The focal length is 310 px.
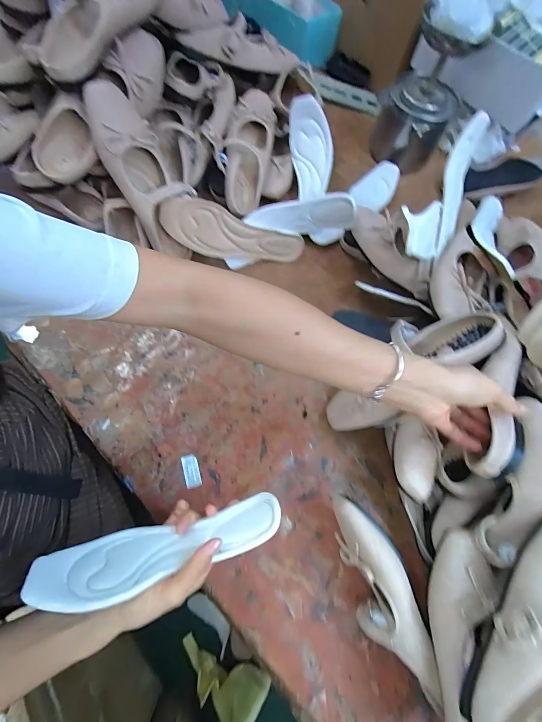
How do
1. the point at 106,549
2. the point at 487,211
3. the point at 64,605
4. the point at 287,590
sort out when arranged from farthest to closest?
the point at 487,211, the point at 287,590, the point at 106,549, the point at 64,605

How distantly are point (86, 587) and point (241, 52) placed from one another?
32.52 inches

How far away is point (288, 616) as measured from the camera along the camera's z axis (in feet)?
1.260

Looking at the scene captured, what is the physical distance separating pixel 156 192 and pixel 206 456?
0.396 metres

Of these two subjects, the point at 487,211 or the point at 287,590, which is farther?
the point at 487,211

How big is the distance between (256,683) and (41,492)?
35.78 inches

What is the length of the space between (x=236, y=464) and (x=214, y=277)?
0.286 m

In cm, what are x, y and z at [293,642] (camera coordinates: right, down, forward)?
(2.6, 33.7, 37.5)

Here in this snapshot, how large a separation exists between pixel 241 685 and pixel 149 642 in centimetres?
28.4

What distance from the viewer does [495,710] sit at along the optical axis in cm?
26.5

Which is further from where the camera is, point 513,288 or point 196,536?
point 513,288

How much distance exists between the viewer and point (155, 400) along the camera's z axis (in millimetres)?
469

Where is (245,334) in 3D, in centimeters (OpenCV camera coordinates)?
(-2.2, -2.3, 27.1)

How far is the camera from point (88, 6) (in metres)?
0.416

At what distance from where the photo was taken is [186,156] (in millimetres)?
545

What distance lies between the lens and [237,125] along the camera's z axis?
0.588 meters

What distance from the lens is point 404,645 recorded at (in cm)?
31.6

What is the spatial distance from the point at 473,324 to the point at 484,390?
0.164 m

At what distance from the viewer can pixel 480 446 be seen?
337 millimetres

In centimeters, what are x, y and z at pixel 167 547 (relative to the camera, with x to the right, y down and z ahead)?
(-10.7, 19.3, 32.5)

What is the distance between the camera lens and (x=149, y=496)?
1.370 feet

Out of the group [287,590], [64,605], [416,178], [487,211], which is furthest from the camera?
[416,178]

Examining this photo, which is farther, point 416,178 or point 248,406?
point 416,178
